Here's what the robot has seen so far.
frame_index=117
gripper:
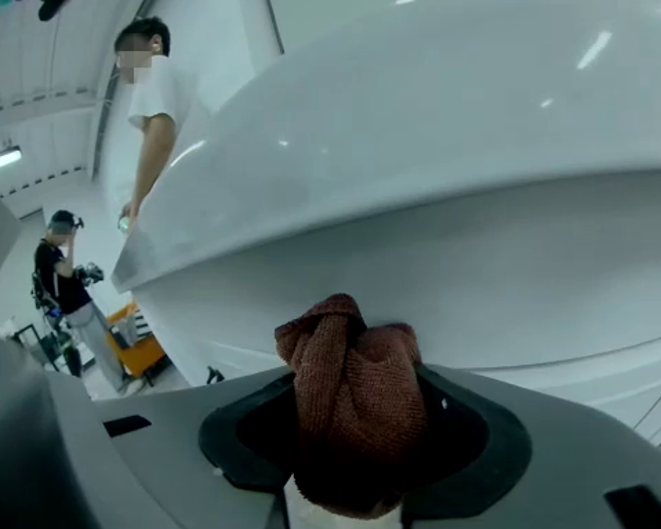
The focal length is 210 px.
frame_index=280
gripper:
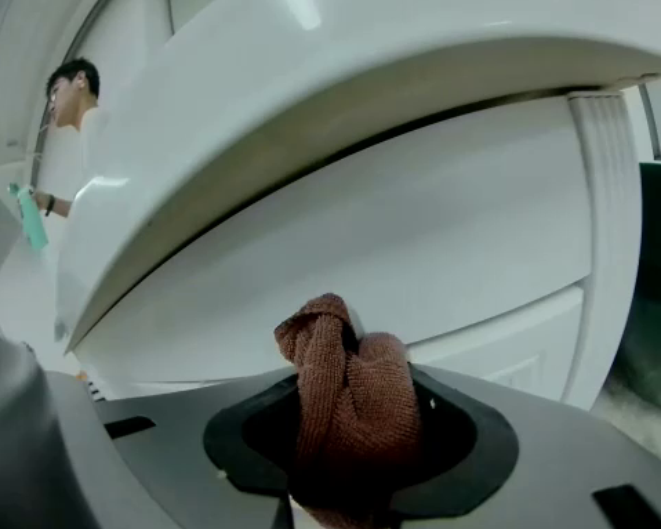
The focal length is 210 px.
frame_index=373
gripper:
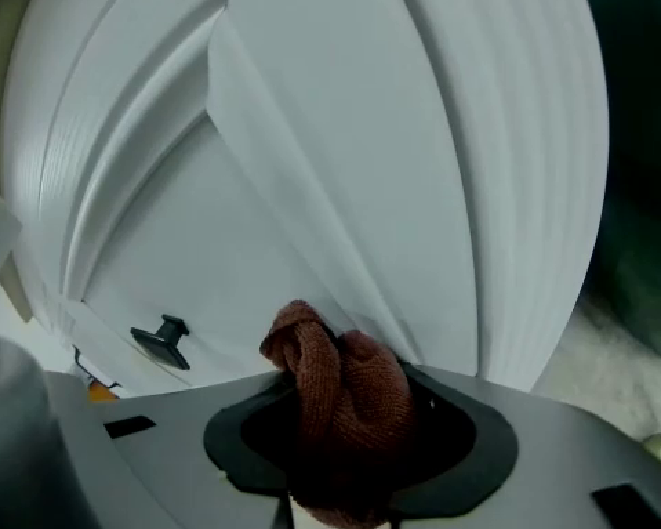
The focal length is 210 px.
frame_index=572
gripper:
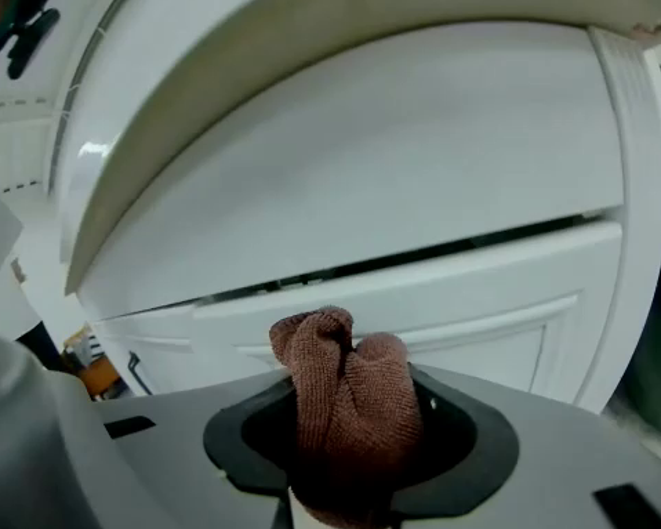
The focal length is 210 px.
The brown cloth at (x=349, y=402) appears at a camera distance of 3.0 inches.
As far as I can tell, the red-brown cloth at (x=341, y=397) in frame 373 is 3.0 inches from the camera.
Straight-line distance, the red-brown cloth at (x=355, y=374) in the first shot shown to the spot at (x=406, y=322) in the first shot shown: 1.2 inches.
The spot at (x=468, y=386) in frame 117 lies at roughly 2.4 inches from the camera.
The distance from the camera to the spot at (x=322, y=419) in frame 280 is 2.7 inches.
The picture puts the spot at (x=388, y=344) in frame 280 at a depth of 3.6 inches.
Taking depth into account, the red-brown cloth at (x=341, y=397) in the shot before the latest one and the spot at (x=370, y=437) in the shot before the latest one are 0.8 inches apart.
